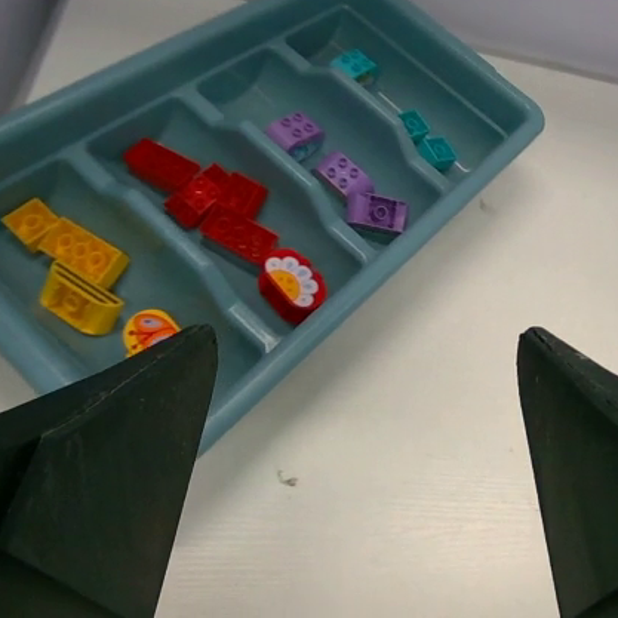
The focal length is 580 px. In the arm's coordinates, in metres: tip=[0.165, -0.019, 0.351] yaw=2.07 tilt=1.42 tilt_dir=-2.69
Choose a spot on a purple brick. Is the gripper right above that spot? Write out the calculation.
Purple brick: pixel (338, 172)
Going straight down, the gripper lands at: (261, 517)
Error right in the picture ≈ 0.040 m
Error up in the picture ≈ 0.318 m
Picture right, in the arm's axes = (cos(yaw), sin(yaw)) = (cos(2.07), sin(2.07)) = (-0.479, 0.878)
Picture up, in the arm's axes = (-sin(yaw), cos(yaw)) = (-0.878, -0.479)
Move = error right × picture right + error up × picture up = 0.040 × (-0.479, 0.878) + 0.318 × (-0.878, -0.479) = (-0.298, -0.117) m
Goal = tip + move = (0.165, -0.019) + (-0.298, -0.117) = (-0.133, -0.136) m
Length of the move = √((-0.298)² + (-0.117)²) = 0.320 m
Lined up (within 0.02 m)? 0.320 ≥ 0.02, so no
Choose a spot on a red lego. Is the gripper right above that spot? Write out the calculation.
Red lego: pixel (154, 165)
Going straight down, the gripper lands at: (261, 517)
Error right in the picture ≈ -0.130 m
Error up in the picture ≈ 0.291 m
Picture right, in the arm's axes = (cos(yaw), sin(yaw)) = (cos(2.07), sin(2.07)) = (-0.479, 0.878)
Picture up, in the arm's axes = (-sin(yaw), cos(yaw)) = (-0.878, -0.479)
Move = error right × picture right + error up × picture up = -0.130 × (-0.479, 0.878) + 0.291 × (-0.878, -0.479) = (-0.193, -0.254) m
Goal = tip + move = (0.165, -0.019) + (-0.193, -0.254) = (-0.028, -0.273) m
Length of the move = √((-0.193)² + (-0.254)²) = 0.319 m
Lined up (within 0.02 m)? 0.319 ≥ 0.02, so no
